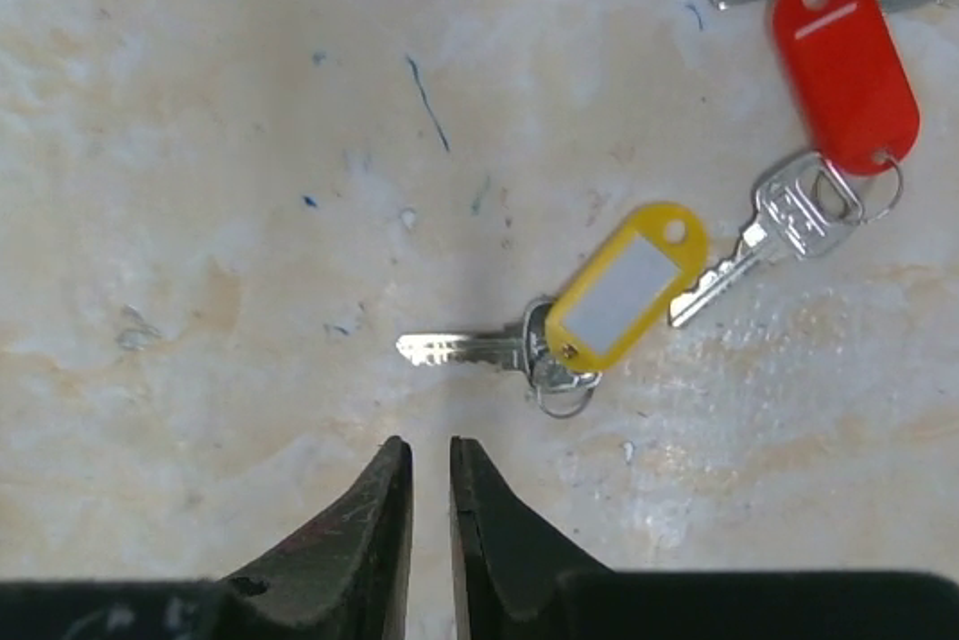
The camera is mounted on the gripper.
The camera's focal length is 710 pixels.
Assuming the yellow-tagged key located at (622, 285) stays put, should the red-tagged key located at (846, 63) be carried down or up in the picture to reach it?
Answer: down
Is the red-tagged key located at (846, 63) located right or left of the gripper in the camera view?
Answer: right
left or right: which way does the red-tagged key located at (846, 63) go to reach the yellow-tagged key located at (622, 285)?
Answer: left
